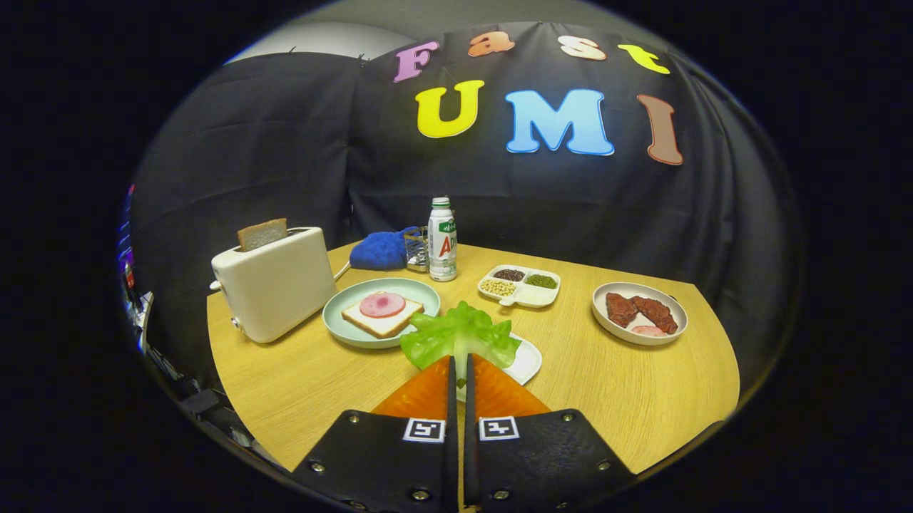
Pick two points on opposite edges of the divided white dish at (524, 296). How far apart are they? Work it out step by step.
Real size ≈ 17.3 cm
Edges: (478, 283), (560, 288)
Size in the image = sqrt((560 - 478)^2 + (288 - 283)^2) = 82 px
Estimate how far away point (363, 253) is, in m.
0.580
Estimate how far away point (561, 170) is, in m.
0.634
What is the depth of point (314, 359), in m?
0.267
